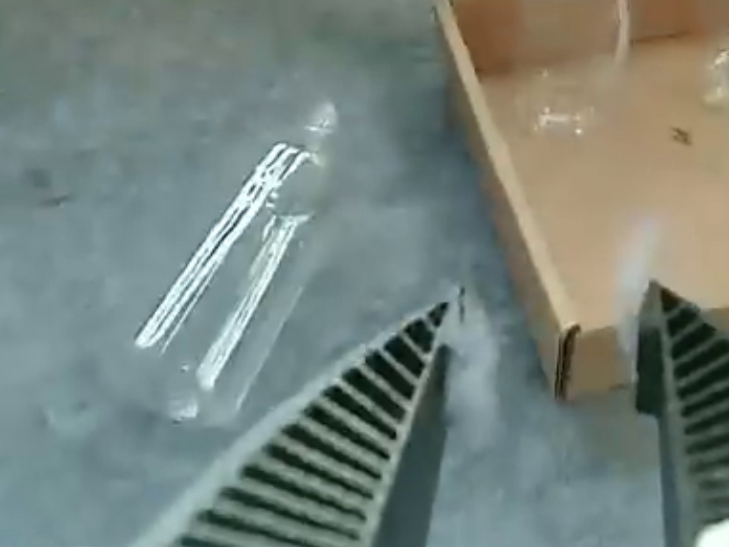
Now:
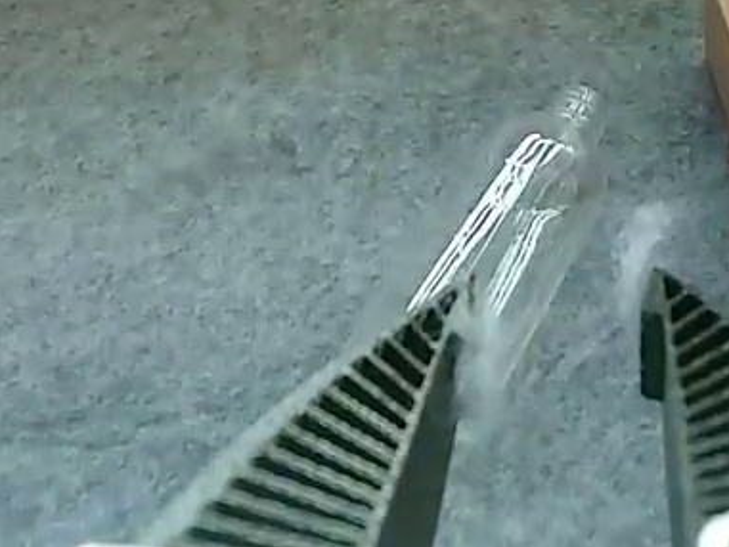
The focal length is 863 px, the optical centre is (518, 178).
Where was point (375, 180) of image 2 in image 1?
[135, 203]
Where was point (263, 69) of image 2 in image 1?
[15, 108]
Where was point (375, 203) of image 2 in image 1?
[135, 223]
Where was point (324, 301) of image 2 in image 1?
[85, 316]
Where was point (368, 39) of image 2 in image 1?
[124, 75]
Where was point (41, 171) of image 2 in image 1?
out of view
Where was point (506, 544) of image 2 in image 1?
hidden
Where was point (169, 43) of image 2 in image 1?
out of view
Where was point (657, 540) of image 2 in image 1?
hidden
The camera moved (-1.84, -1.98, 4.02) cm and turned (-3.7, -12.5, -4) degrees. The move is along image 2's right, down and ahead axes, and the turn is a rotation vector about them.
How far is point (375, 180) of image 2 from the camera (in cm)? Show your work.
In image 1: (135, 203)
Lens distortion: small
Corrected for the turn = (135, 203) rotated by (3.7, 12.5, 4) degrees = (344, 129)
Disparity in y = 129 - 180 = -51 px
Pixels from centre = 129 - 178 = -49 px
Depth = (focal length × move down - pixels from centre × move ahead) / disparity = (863 × (-1.98) - (-49) × 4.02) / (-51) = (-1708.74 - (-196.98)) / (-51) = -1511.76 / (-51) = 29.6 cm
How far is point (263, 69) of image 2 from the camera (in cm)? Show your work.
In image 1: (15, 108)
Lens distortion: small
Corrected for the turn = (15, 108) rotated by (3.7, 12.5, 4) degrees = (246, 35)
Disparity in y = 35 - 69 = -34 px
Pixels from centre = 35 - 178 = -143 px
Depth = (focal length × move down - pixels from centre × move ahead) / disparity = (863 × (-1.98) - (-143) × 4.02) / (-34) = (-1708.74 - (-574.86)) / (-34) = -1133.88 / (-34) = 33.3 cm
